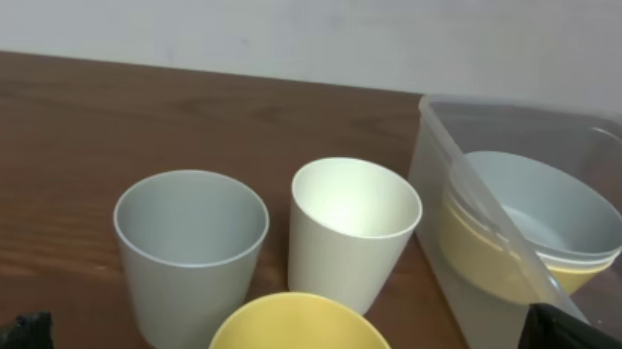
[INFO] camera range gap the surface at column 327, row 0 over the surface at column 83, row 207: 0.196 m
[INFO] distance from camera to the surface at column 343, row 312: 0.213 m
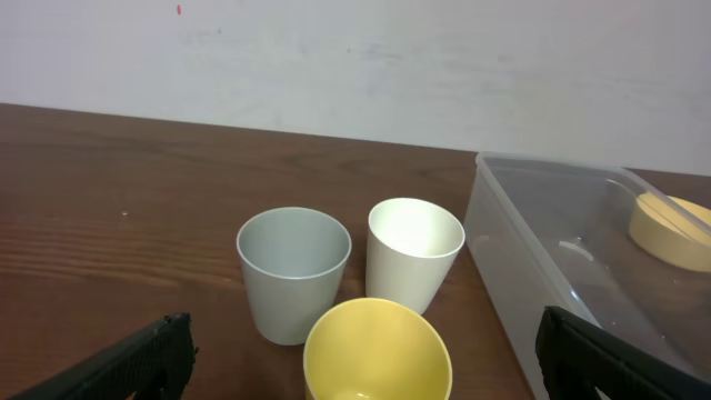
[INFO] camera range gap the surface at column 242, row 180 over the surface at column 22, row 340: 0.209 m
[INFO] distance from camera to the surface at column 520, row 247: 0.272 m
